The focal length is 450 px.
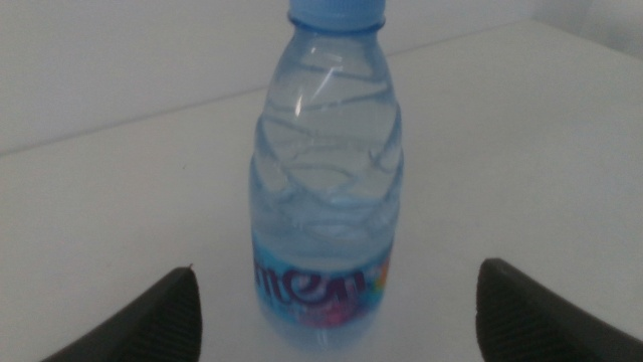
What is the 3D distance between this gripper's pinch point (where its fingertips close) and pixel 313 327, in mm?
127

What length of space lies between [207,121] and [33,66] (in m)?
0.131

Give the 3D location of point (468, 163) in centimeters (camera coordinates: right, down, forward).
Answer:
(11.4, -1.4, 35.4)

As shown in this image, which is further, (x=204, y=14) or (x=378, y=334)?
(x=204, y=14)

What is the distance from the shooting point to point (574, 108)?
1.382 feet

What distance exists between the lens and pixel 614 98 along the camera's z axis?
0.436m

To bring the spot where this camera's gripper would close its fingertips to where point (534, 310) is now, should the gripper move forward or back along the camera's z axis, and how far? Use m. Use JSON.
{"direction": "back", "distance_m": 0.030}

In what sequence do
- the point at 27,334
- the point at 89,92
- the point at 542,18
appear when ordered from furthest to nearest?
the point at 542,18
the point at 89,92
the point at 27,334

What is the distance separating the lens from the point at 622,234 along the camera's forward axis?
0.296 m

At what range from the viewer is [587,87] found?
451mm

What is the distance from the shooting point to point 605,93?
0.444 metres

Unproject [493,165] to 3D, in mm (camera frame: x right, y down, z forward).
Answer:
(133, -12, 352)

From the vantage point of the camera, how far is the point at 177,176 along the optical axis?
0.335 metres

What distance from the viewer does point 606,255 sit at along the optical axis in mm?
281

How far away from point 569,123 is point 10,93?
0.450m

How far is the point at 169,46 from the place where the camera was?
0.379 m

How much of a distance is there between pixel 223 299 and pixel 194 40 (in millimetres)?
235

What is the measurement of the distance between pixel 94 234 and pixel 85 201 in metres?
0.036

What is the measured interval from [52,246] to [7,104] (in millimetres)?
134

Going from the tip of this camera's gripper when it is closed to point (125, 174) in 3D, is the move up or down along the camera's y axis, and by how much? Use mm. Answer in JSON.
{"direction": "up", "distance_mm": 36}

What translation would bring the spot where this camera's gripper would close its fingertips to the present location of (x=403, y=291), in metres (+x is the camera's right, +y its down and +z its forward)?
(0.042, 0.031, 0.139)

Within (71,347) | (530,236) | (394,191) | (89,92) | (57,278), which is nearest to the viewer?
(71,347)

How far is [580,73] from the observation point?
477 millimetres

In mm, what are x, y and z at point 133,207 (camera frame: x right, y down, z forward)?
(-126, 18, 307)

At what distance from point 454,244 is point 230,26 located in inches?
10.38

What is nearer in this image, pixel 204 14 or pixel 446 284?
pixel 446 284
